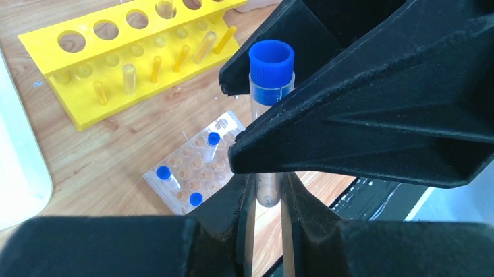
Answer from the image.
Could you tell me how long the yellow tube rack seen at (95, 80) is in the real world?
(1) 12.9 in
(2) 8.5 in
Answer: (2) 8.5 in
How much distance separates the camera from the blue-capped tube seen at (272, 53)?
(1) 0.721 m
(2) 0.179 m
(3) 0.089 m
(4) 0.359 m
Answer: (3) 0.089 m
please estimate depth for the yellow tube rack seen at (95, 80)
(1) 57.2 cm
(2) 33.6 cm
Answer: (2) 33.6 cm
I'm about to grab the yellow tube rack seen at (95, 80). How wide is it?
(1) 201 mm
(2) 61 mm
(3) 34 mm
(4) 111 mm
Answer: (4) 111 mm
